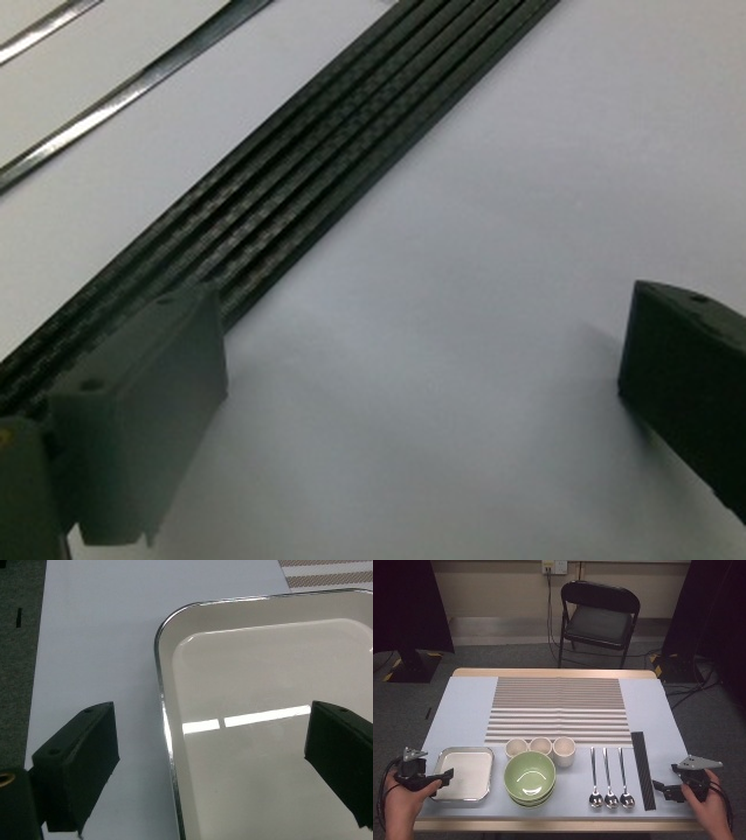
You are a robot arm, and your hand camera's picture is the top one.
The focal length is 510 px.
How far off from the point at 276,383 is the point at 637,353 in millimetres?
68

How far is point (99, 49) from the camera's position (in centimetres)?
15.2

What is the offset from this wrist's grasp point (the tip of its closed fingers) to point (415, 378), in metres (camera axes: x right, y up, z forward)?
(-0.001, -0.014, -0.009)

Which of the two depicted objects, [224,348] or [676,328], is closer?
[676,328]

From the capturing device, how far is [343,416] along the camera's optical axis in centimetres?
10.0

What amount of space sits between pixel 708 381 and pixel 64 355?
0.384 feet

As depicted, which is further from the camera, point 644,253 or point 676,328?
point 644,253

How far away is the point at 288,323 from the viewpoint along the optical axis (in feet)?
0.360

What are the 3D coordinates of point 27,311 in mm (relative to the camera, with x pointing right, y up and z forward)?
(-77, -7, 112)

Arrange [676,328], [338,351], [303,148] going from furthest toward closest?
[303,148], [338,351], [676,328]

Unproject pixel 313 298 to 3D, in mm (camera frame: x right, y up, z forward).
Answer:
(-13, -4, 112)

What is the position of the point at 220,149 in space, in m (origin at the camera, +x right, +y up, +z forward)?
(-0.040, 0.034, 0.132)

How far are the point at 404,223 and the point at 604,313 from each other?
4.9 cm

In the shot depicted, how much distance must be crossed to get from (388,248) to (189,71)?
0.083m

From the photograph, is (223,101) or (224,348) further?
(223,101)

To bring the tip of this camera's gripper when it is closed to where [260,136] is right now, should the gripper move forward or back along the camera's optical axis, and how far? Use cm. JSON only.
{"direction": "forward", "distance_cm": 1.8}

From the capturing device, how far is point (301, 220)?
0.119m

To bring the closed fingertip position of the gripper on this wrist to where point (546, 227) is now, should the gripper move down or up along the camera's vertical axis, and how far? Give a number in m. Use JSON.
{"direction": "up", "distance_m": 0.019}

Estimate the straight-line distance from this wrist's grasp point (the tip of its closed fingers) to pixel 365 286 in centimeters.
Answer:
1.3

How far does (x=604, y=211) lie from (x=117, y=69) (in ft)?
0.462

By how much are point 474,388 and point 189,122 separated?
0.102 m

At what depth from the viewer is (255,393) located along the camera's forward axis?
103 mm

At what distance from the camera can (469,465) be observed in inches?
3.76

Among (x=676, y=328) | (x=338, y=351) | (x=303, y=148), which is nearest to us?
(x=676, y=328)

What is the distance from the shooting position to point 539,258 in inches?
4.56

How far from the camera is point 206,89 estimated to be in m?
0.143

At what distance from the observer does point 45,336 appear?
0.106m
